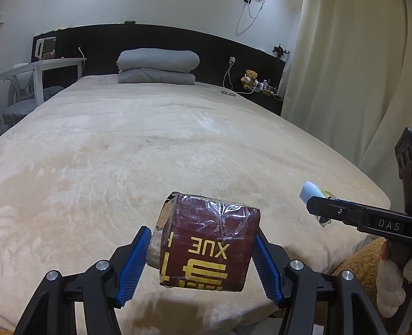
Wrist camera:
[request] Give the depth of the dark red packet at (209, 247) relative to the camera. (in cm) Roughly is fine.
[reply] Roughly 9cm.
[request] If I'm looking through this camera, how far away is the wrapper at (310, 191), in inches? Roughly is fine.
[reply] Roughly 7in.
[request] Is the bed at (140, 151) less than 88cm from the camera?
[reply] Yes.
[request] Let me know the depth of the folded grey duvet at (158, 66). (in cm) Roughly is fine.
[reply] Roughly 132cm.
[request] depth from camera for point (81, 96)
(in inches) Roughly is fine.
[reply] Roughly 28in.
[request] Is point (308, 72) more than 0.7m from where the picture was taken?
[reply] Yes.
